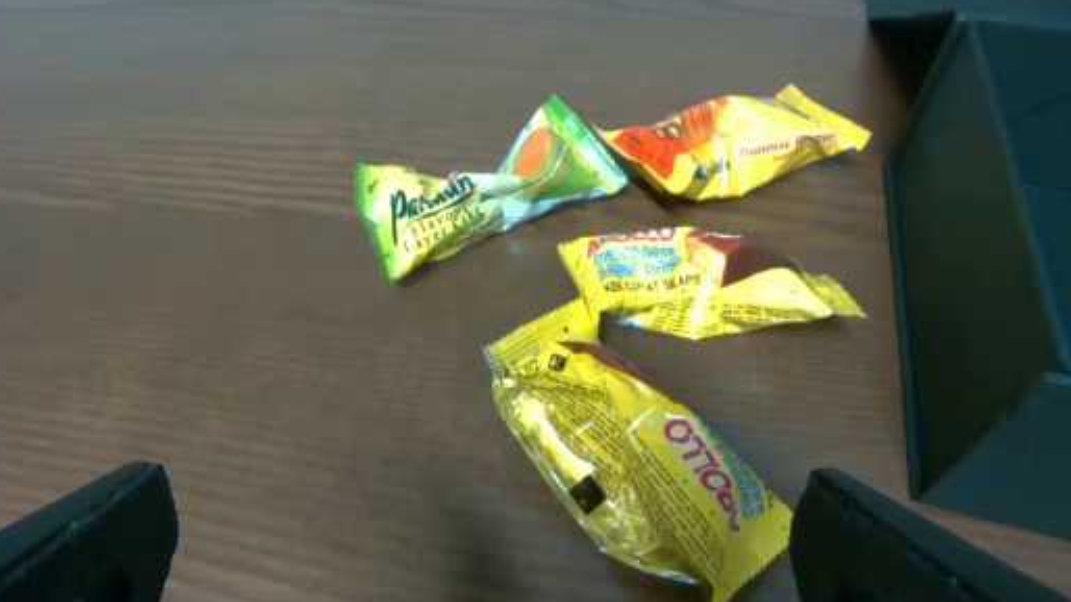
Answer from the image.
If a waterline drawn on the image rose steadily from its bottom edge, which of the Apollo packet at (692,284) or the yellow packet at (674,505) would it reach last?
Answer: the Apollo packet
Hauling the green packet at (428,213) over to the Apollo packet at (692,284), which side of the green packet at (428,213) is the trailing side, right or left?
Answer: left
If I put my fingers on the left side of the green packet at (428,213), from the camera's view, are they between the green packet at (428,213) and the Apollo packet at (692,284)?
Answer: no
After applying np.flipud to the image, which would appear higher, the green packet at (428,213) or the yellow packet at (674,505)?
Answer: the yellow packet
